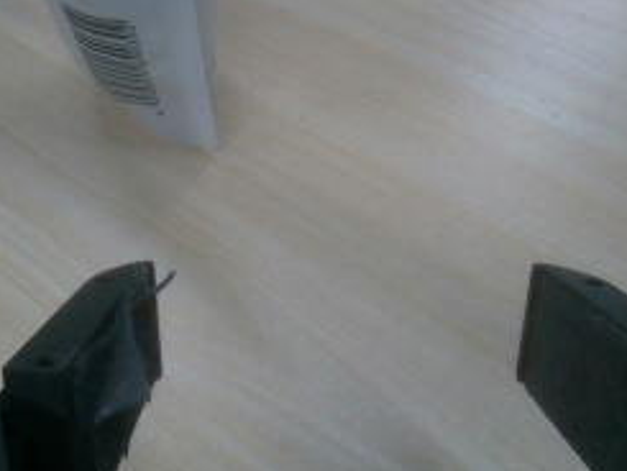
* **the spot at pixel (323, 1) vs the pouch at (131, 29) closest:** the pouch at (131, 29)
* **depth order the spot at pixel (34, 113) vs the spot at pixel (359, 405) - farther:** the spot at pixel (34, 113)
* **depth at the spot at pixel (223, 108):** 19.5 cm
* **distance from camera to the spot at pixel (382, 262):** 15.8 cm
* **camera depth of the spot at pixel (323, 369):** 13.7 cm
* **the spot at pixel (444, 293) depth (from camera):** 15.3 cm
